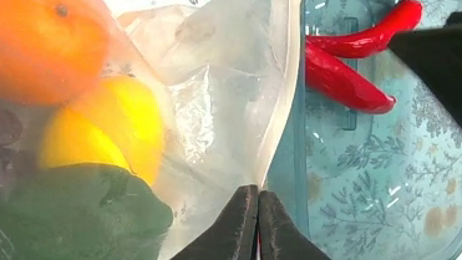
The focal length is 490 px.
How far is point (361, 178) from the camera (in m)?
0.489
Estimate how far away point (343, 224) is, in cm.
47.8
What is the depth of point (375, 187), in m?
0.505
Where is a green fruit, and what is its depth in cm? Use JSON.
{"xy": [76, 222], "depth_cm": 22.8}
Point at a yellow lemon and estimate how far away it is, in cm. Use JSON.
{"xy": [112, 126], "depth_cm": 25.2}
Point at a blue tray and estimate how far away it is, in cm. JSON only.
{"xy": [380, 188], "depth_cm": 51.0}
